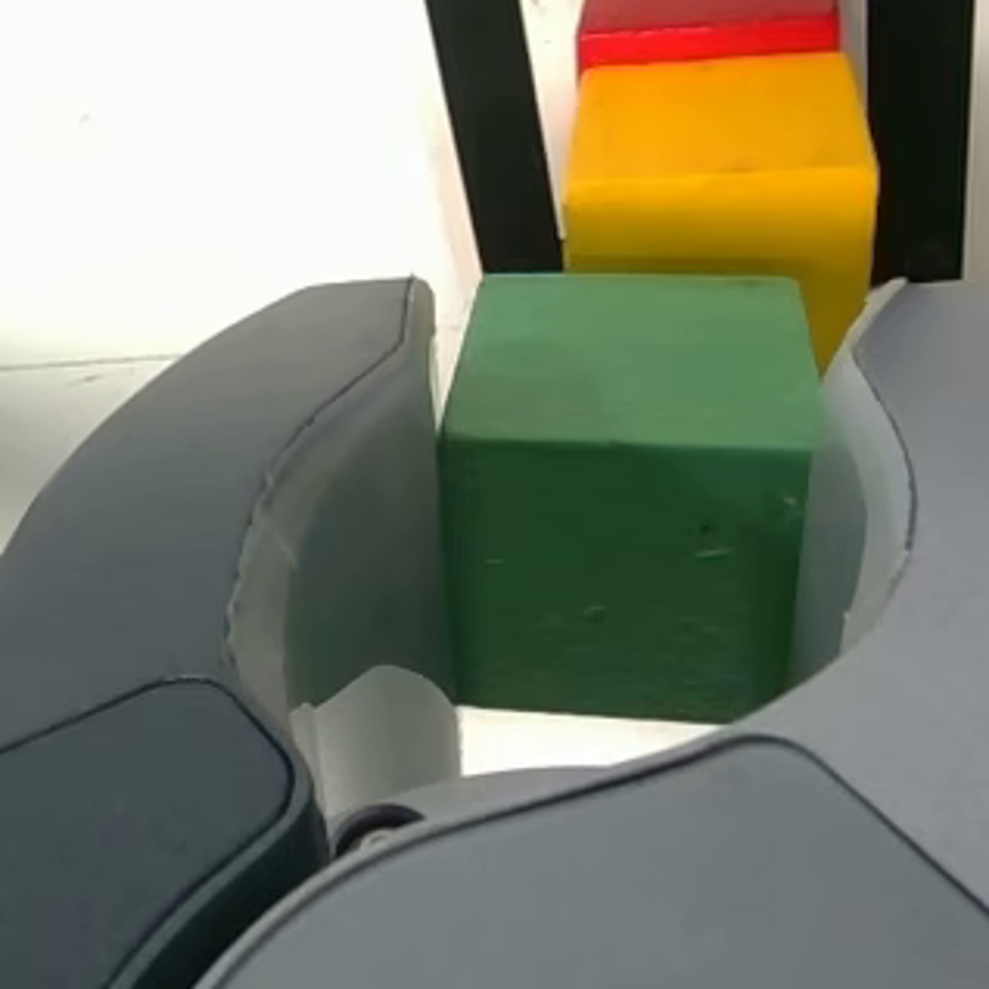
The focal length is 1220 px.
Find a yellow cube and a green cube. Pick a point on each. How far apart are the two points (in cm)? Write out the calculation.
Yellow cube: at (716, 166), depth ≈ 15.8 cm
Green cube: at (598, 580), depth ≈ 12.0 cm
Difference in the image plane ≈ 5.3 cm
Depth difference = 15.8 - 12.0 = 3.8 cm
Total distance = sqrt(difference in the image plane^2 + depth difference^2) = sqrt(5.3^2 + 3.8^2) = 6.5 cm
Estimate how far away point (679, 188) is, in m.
0.16
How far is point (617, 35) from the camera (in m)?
0.19
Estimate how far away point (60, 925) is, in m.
0.06
